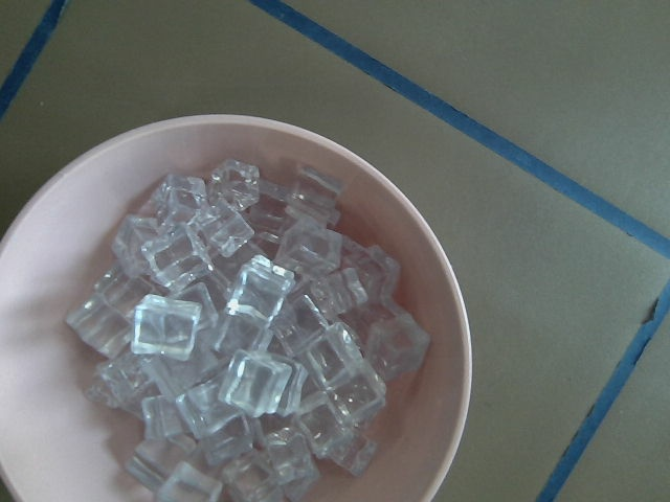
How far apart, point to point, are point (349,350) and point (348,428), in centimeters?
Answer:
Between point (349,350) and point (348,428), the distance is 3.8 centimeters.
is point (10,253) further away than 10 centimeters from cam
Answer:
yes
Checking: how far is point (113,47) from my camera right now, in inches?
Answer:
The camera is separated from point (113,47) by 11.3 inches.
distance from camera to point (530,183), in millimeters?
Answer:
Looking through the camera, point (530,183) is about 296 millimeters away.
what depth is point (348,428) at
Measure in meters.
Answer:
Point (348,428) has a depth from the camera of 0.237 meters.
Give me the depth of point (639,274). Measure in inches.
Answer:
Point (639,274) has a depth from the camera of 11.8 inches.
